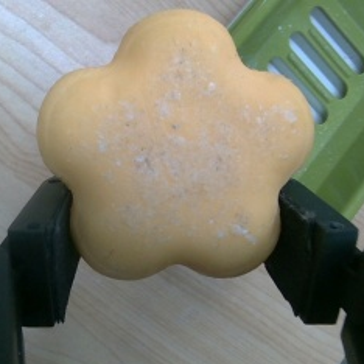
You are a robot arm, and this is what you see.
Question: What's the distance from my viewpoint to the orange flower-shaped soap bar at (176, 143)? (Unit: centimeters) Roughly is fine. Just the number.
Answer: 7

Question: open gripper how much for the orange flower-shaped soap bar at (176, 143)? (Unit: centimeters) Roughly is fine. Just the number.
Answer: 6

